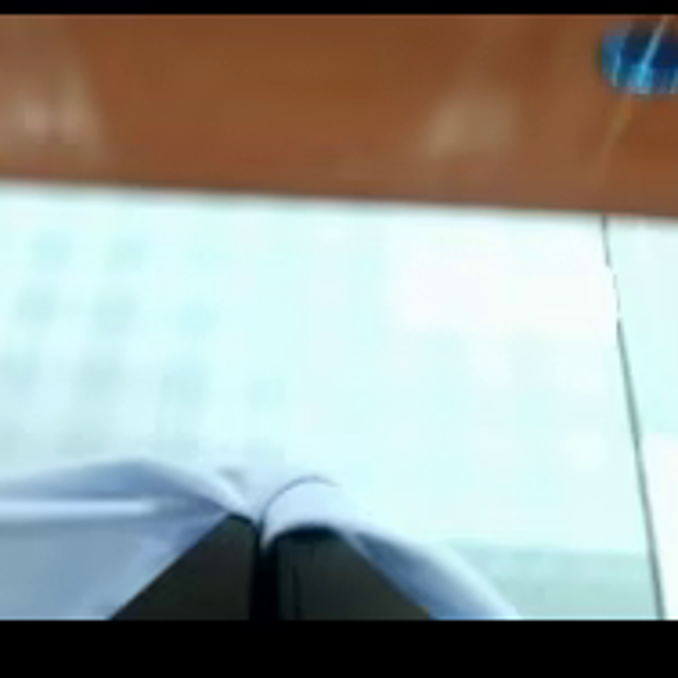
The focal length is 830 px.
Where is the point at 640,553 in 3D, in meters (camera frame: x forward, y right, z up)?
(0.672, 0.235, -0.169)

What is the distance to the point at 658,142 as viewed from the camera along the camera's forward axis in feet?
2.931

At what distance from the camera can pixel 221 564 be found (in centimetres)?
15.1

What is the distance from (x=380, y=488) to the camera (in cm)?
68.6

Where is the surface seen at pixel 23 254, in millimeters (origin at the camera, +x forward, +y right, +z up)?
(782, -306, 83)

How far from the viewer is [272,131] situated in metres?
0.882

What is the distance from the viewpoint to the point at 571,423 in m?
0.726

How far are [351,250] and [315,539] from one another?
655mm

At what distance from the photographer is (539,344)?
2.512 ft

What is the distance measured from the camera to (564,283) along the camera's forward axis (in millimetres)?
801

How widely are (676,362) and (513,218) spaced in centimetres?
20.2

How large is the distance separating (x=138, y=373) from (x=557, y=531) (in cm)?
37.6

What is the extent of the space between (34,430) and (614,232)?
22.65 inches

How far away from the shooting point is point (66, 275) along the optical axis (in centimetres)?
77.2

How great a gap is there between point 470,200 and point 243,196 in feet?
0.747

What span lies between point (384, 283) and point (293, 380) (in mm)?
136

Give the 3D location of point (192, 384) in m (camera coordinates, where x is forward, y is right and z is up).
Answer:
(0.722, -0.129, -0.040)

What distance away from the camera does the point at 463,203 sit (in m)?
0.844
